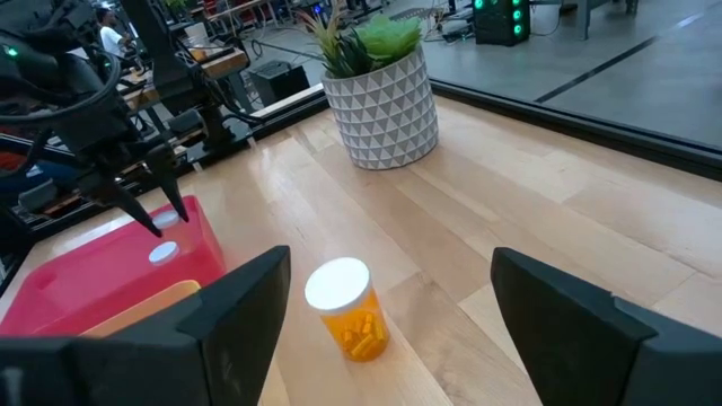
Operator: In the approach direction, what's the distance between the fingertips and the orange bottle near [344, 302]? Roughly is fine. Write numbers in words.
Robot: Nine centimetres
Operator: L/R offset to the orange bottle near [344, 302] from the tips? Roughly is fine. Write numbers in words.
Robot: Left by two centimetres
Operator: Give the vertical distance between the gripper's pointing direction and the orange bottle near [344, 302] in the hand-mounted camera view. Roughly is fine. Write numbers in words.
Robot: Down by eight centimetres
